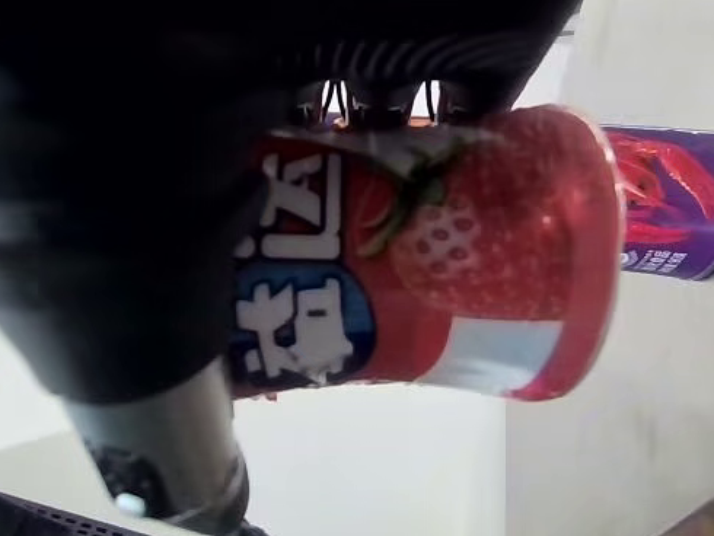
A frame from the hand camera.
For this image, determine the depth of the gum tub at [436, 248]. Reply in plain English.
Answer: Maybe 3.4 inches.
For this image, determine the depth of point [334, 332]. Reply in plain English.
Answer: Maybe 3.3 inches.
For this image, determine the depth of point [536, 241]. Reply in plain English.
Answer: Maybe 3.5 inches.
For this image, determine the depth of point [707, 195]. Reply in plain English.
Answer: Maybe 6.4 inches.
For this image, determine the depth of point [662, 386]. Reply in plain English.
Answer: Maybe 8.2 inches.
